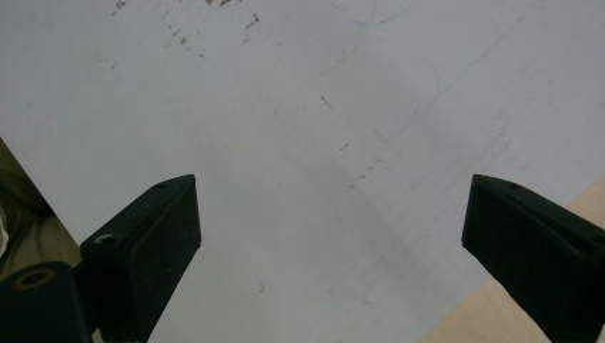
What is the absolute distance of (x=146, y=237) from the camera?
2.70 inches

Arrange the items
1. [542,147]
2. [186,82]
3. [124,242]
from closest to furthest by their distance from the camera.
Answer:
[124,242]
[542,147]
[186,82]

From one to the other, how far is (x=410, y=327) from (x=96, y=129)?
1.010 feet

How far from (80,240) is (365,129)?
25.9 centimetres

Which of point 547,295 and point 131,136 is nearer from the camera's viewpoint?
point 547,295

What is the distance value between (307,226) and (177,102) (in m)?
0.154

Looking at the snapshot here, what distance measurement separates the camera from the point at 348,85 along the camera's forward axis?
0.254 metres

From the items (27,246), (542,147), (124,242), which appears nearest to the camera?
(124,242)

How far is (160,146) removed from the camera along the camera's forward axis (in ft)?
0.871

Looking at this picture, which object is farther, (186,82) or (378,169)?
(186,82)

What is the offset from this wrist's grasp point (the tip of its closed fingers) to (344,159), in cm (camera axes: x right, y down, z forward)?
(2.5, -1.6, 13.5)

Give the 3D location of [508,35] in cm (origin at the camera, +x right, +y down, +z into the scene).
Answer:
(16.5, -10.8, 24.5)

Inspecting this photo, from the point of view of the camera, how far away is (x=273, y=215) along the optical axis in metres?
0.248

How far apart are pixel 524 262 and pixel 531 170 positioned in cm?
20.2

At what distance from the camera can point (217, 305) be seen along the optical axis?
0.806ft

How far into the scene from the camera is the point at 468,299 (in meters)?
0.228

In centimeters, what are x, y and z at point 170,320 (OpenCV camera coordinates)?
(-10.6, 12.0, 24.8)

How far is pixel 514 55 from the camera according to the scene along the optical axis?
243 mm

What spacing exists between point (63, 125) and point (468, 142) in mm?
347

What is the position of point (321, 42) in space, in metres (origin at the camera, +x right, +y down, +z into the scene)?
(0.017, -0.108, 0.260)

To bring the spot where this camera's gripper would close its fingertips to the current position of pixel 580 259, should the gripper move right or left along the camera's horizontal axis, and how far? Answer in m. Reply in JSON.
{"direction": "right", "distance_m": 0.043}

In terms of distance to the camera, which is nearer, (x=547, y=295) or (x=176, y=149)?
(x=547, y=295)

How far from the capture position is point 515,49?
243mm

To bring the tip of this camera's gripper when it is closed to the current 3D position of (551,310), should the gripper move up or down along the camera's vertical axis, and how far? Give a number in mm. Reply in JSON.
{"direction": "down", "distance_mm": 23}

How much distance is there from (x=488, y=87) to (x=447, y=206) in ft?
0.325

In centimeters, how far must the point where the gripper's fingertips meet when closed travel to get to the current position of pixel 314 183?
13.5

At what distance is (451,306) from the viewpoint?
8.93 inches
